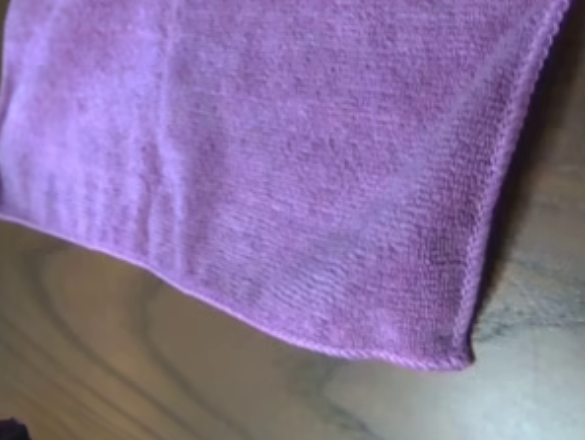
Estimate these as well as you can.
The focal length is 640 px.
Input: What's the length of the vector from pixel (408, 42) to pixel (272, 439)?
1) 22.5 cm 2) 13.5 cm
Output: 2
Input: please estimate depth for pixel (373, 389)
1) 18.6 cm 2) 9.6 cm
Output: 1
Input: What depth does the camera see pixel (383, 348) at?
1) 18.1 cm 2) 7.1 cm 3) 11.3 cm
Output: 1
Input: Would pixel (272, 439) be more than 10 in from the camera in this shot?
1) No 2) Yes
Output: 1
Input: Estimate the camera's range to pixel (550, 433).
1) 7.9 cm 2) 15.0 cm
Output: 2
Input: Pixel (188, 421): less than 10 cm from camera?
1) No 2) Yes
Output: 1
